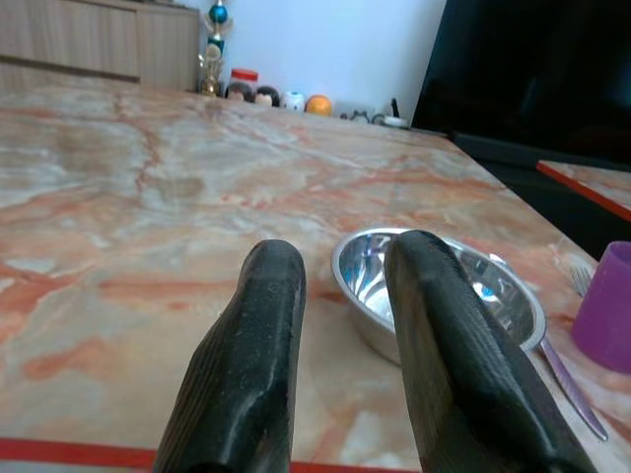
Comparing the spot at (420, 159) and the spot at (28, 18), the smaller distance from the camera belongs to the spot at (420, 159).
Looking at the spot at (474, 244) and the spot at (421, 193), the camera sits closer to the spot at (474, 244).
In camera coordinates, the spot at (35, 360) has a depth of 22.4 centimetres.
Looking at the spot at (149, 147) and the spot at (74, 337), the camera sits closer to the spot at (74, 337).
